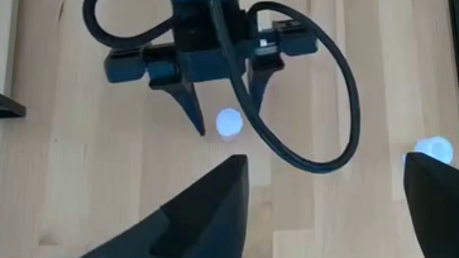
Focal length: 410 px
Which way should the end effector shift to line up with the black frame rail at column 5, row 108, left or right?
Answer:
left
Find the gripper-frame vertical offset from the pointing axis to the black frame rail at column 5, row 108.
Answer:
8.6 centimeters down
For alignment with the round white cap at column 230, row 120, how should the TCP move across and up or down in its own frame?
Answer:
6.9 centimeters left and 10.1 centimeters down
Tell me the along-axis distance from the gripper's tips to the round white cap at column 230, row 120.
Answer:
27.9 centimeters
